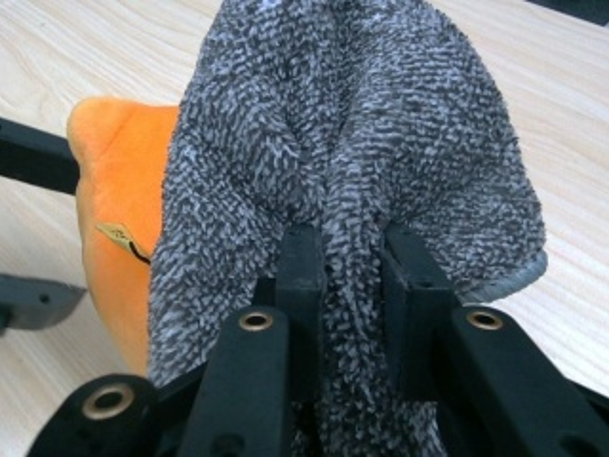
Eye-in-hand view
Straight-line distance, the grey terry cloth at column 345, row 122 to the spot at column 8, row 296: 108 mm.
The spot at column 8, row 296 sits 120 mm from the camera.
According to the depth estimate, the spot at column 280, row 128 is 97 mm from the camera.
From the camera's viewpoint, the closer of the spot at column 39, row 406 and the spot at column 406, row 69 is the spot at column 406, row 69.
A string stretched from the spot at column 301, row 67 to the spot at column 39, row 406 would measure 194 mm.
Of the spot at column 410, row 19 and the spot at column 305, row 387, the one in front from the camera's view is the spot at column 305, row 387.
